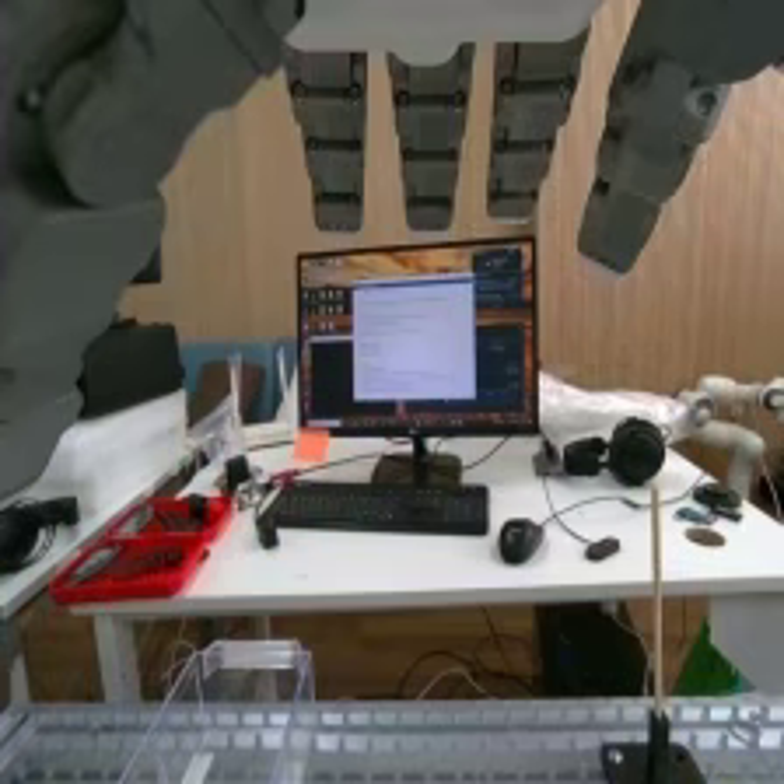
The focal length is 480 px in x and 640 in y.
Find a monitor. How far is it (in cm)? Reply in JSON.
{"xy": [421, 341], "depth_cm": 105.4}
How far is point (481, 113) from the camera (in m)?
2.58
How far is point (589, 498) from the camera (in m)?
0.95
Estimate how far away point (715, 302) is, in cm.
247.8
